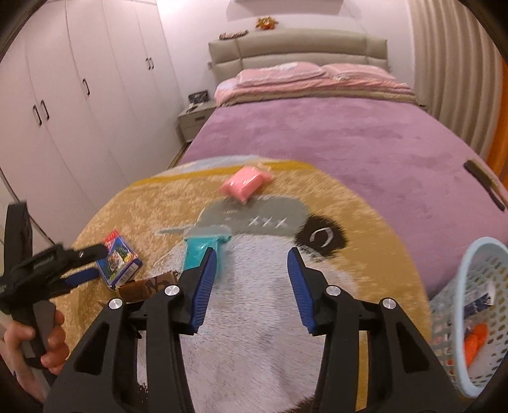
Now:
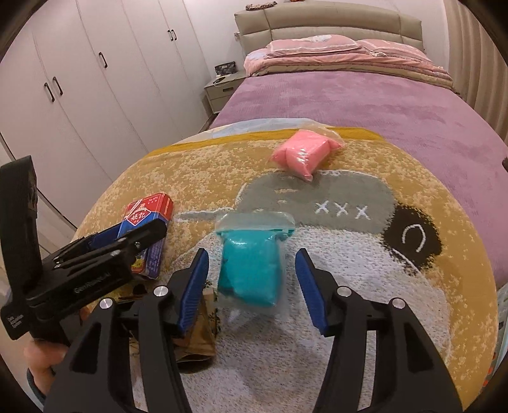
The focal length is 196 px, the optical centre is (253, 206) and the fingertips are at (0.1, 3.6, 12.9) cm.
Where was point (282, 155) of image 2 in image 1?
[228, 187]
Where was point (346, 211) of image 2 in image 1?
[270, 222]
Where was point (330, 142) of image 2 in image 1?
[261, 176]
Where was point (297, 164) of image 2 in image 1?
[237, 193]
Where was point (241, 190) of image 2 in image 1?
[201, 212]
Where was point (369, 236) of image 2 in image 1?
[285, 238]
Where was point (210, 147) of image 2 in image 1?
[180, 180]
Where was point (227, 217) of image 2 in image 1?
[190, 230]
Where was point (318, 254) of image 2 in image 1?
[248, 251]
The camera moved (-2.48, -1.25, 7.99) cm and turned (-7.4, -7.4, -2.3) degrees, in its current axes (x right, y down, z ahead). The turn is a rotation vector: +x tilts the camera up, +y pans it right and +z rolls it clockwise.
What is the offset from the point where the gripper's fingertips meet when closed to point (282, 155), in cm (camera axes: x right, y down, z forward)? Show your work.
Same point in image 1: (228, 187)
Lens distortion: too large to triangulate
Depth by eye ~ 17.0 cm
Right of the camera = (x - centre x) * depth / focal length = (282 - 253) * 17.0 / 196 = 2.5 cm
Down from the camera = (y - centre y) * depth / focal length = (155 - 206) * 17.0 / 196 = -4.4 cm
Offset = (right, down, depth) - fingertips = (2.5, -4.4, 17.0) - (0.1, 3.6, 12.9) = (2.4, -8.0, 4.1) cm
Would closing now pinch that exact spot? no
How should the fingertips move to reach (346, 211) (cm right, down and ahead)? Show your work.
Same point in image 1: (270, 222)
Lens distortion: too large to triangulate
Depth by eye ~ 14.0 cm
Right of the camera ~ 7.2 cm
Down from the camera ~ 0.4 cm
Offset = (right, down, depth) - fingertips = (7.2, 0.4, 14.0) - (0.1, 3.6, 12.9) = (7.1, -3.2, 1.1) cm
Would closing now pinch that exact spot? no
